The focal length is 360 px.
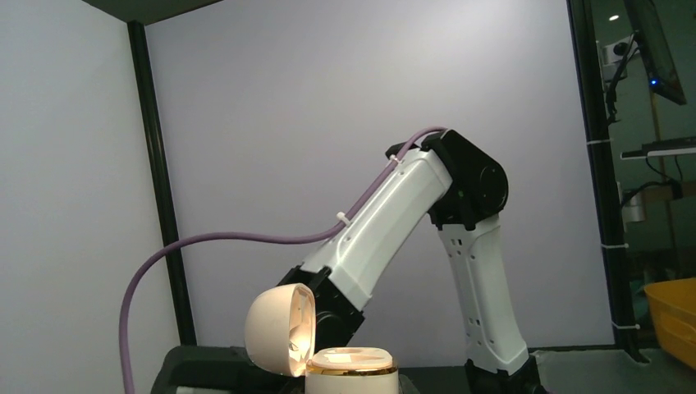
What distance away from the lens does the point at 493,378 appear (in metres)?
0.432

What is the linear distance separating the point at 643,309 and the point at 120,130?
120.5cm

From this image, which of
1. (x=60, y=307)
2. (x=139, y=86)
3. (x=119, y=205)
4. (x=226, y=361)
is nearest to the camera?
(x=226, y=361)

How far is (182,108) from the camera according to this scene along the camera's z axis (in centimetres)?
93.6

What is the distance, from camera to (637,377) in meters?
0.610

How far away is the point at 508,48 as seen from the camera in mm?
736

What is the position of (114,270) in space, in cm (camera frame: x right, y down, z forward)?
(-52.6, 15.7, 78.7)

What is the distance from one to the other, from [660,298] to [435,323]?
43.1cm

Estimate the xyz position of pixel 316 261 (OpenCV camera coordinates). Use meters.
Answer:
(-0.031, 0.055, 0.322)

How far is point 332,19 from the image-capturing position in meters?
0.825

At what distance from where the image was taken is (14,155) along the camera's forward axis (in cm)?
63.4

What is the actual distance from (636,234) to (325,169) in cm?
64.5

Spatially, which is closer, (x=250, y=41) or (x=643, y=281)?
(x=643, y=281)

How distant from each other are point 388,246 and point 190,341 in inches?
32.48

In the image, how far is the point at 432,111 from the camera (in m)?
0.780

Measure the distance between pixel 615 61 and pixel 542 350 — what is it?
58.8 cm

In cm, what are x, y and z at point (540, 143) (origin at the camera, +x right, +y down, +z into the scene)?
(39.0, -11.7, 73.2)

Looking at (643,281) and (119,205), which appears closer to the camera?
(643,281)

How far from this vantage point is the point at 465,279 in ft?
1.408

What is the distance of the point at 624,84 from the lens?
26.10 inches

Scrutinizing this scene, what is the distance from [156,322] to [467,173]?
33.36 inches

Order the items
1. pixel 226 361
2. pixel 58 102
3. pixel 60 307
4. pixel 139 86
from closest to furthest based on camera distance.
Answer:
pixel 226 361 < pixel 60 307 < pixel 58 102 < pixel 139 86

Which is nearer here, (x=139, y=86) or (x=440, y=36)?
(x=440, y=36)
